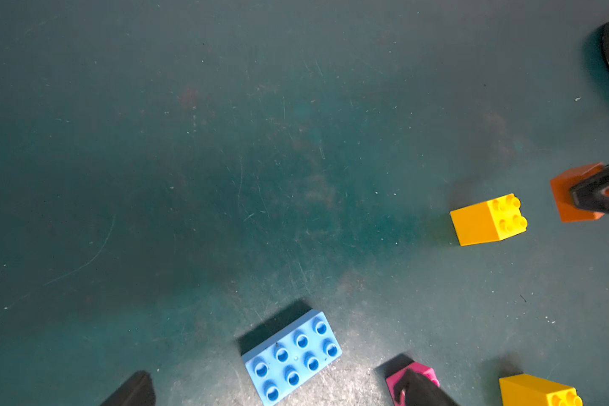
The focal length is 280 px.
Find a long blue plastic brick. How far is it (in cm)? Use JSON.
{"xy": [297, 352], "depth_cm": 18.8}
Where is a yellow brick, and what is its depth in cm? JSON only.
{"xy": [542, 404], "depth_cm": 21.9}
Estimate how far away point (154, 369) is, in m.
0.184
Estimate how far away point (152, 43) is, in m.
0.218
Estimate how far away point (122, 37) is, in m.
0.213
